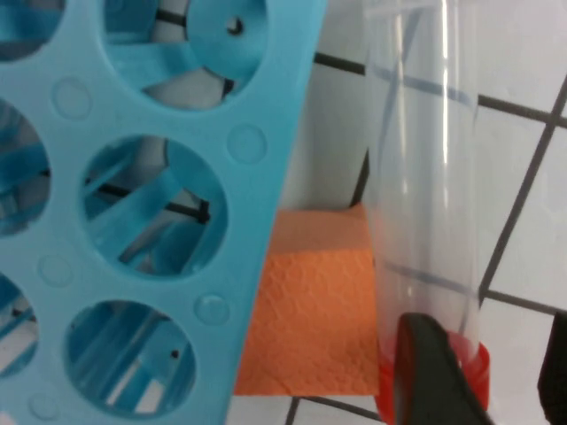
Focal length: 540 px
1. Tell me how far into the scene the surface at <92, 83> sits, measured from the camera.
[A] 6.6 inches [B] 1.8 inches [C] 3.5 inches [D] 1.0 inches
C
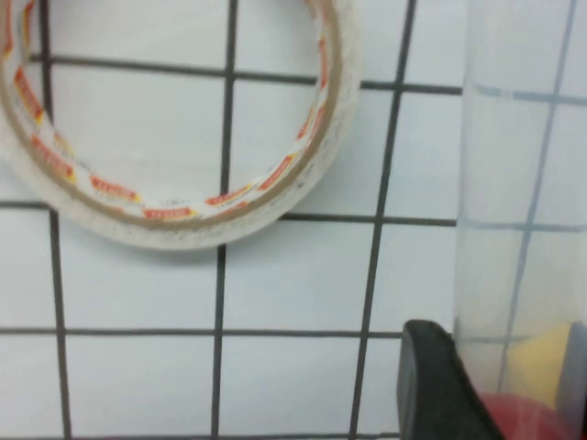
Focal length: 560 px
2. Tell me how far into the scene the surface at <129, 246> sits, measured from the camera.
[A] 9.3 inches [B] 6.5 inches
B
